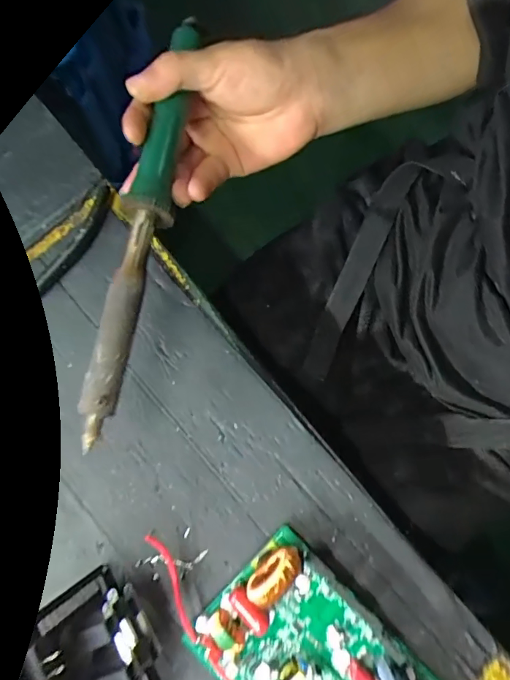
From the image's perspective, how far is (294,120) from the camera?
30.0 cm

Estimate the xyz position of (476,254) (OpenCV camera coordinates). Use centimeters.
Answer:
(17.2, -6.6, 34.6)

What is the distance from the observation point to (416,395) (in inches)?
15.57

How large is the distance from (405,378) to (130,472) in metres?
0.246

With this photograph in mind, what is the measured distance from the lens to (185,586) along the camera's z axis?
29.4 cm

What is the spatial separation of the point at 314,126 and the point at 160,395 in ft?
0.707

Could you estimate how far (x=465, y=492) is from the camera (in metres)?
0.370

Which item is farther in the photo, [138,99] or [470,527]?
[470,527]

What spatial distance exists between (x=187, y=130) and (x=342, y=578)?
31.9 centimetres

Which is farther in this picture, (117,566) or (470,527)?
(470,527)

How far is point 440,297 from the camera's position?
0.358 meters

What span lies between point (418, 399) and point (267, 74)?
283mm

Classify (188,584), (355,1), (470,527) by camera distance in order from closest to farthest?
(188,584) → (470,527) → (355,1)

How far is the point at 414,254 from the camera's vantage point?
1.212 feet

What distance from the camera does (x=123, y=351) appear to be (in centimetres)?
25.0

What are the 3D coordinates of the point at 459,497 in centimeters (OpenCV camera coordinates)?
(17.0, 13.1, 37.1)

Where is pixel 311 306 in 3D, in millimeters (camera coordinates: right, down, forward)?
(52, -31, 406)

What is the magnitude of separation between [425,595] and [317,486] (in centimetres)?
9.6

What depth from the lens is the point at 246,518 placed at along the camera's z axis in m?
0.300

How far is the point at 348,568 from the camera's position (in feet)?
0.958

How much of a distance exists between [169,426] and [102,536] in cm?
8.4

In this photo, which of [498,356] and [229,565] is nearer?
[229,565]

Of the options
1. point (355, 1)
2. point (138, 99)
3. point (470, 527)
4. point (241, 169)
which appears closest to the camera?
point (138, 99)
